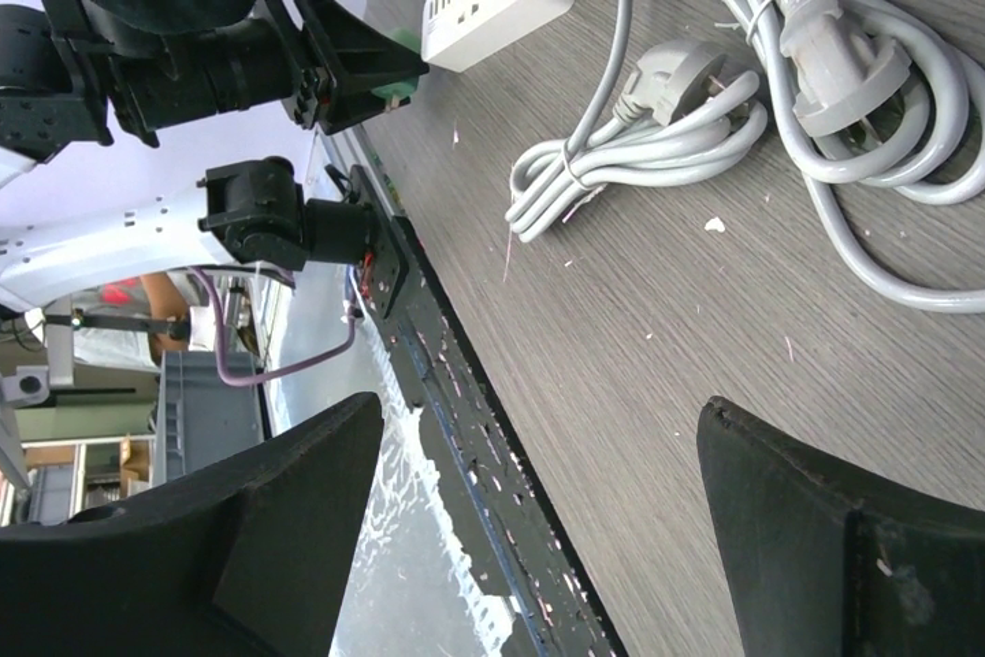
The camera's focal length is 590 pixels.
Suppose a gust pushed the plug at column 850, row 65 rightward in the camera's view. Would that bring it nearer to the white power strip at column 471, row 28 side to side? -> no
To make more packing room between the gripper and the plug at column 850, row 65, which direction should the plug at column 850, row 65 be pushed, as seen from the camera, left or right? -> right
In the OpenGL convention, where the camera looks down the negative z axis, which object has a z value nearer to zero, the white power strip at column 471, row 28 or the plug at column 850, row 65? -> the plug
If the white power strip at column 471, row 28 and the plug at column 850, row 65 were lined up directly in front of the lens without changing how far each is from it, which would be at least partly hidden, the plug at column 850, row 65 or the white power strip at column 471, row 28? -> the white power strip
